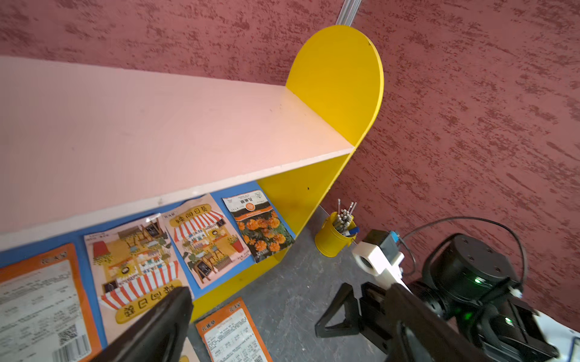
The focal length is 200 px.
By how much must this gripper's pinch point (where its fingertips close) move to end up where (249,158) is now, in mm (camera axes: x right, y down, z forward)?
(-42, -72, 125)

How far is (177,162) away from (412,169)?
665 millimetres

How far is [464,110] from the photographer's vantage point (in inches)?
20.48

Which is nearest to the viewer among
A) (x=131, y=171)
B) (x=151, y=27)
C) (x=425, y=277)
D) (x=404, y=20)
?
(x=131, y=171)

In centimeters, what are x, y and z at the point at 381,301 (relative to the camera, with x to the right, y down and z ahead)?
(13.1, 15.9, 28.3)

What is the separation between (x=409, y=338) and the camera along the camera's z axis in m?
0.081

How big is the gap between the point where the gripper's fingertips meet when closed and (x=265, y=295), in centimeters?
49.2

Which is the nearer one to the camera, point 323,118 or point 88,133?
point 88,133

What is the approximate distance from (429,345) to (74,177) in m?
0.209

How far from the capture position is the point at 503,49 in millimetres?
454

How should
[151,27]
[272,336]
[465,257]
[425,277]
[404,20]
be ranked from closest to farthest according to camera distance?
[465,257]
[425,277]
[151,27]
[272,336]
[404,20]

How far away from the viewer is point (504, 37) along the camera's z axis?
1.470ft

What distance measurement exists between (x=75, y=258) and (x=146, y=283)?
11.1cm

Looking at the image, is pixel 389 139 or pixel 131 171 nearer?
pixel 131 171

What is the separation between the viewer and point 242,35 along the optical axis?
0.465 metres

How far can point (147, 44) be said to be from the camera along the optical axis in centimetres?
36.0

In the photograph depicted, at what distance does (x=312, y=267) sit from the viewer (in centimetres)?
63.5

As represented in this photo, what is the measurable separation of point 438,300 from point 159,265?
43.1 centimetres

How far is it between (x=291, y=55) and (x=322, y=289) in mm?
654

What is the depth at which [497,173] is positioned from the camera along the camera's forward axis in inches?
20.04

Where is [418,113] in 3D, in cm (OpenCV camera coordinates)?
(37.7, -18.0, 58.8)

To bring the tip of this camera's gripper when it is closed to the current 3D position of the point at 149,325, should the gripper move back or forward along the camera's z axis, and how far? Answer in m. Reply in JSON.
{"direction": "back", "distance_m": 0.025}

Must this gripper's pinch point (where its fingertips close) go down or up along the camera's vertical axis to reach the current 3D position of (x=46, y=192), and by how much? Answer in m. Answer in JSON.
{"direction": "up", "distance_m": 0.043}

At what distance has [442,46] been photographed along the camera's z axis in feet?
1.703

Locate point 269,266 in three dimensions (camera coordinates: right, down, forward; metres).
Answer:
(-0.053, 0.231, 0.578)

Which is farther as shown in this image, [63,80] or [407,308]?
[63,80]

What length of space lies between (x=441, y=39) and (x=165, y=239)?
77.5 cm
